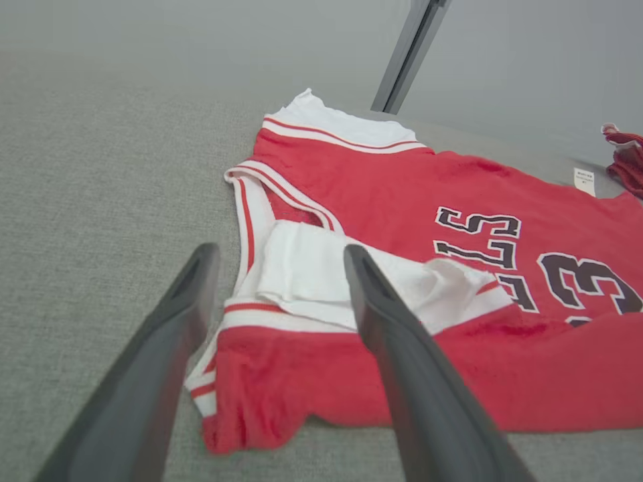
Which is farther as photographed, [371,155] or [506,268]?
[371,155]

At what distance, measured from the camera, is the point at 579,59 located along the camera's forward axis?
2.291ft

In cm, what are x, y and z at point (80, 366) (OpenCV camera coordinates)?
(-10.3, 5.4, 13.1)

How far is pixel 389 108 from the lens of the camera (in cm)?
74.9

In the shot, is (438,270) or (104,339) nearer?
(104,339)

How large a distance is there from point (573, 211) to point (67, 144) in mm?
446

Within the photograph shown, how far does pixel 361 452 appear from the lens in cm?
14.7

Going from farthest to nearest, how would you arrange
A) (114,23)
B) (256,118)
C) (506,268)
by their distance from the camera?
(114,23) → (256,118) → (506,268)

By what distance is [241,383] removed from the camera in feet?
0.45

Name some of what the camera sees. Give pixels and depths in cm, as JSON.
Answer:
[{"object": "folded white sleeve", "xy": [320, 274], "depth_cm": 17.3}]

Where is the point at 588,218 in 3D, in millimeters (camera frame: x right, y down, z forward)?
(259, -22, 334)

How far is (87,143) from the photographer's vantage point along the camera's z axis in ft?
0.73

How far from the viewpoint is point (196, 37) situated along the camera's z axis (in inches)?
23.49

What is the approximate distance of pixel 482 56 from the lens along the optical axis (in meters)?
0.68

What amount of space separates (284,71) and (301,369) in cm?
65.9

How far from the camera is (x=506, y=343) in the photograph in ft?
0.61

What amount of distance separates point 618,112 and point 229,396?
1.05 meters

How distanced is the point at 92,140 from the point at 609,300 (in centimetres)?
39.4
